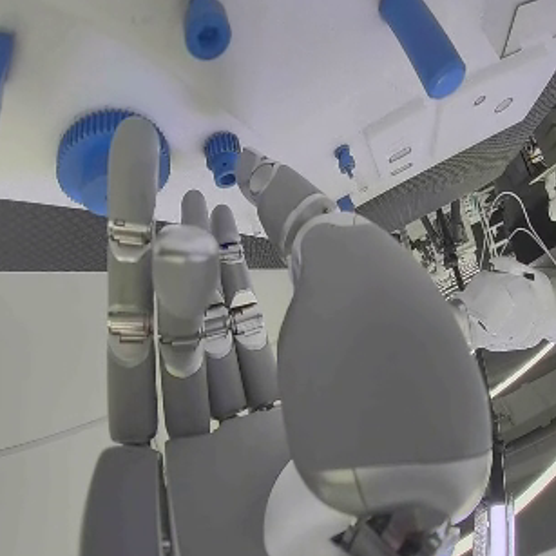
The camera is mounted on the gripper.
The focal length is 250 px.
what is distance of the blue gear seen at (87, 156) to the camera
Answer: 0.092 meters
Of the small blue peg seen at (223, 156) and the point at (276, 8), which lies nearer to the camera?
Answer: The point at (276, 8)
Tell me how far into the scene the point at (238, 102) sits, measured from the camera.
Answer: 0.111 meters
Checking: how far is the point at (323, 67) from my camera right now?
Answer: 0.105 meters
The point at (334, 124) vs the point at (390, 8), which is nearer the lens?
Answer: The point at (390, 8)
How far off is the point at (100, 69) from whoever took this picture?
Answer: 0.069 meters
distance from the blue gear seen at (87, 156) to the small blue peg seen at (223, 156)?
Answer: 0.073 meters
